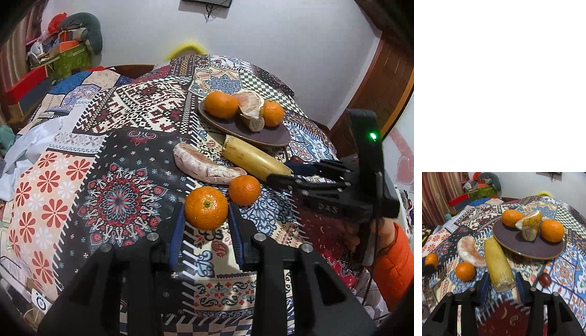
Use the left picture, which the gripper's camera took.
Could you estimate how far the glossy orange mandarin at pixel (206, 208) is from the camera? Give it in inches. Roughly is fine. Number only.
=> 4
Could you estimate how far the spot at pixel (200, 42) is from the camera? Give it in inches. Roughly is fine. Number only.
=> 42
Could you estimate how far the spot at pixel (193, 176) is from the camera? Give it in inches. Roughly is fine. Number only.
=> 7
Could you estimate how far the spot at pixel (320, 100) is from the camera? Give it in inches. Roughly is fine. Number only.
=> 60
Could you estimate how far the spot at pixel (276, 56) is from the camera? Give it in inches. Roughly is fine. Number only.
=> 46
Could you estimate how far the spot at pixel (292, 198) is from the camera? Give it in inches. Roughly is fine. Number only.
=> 8
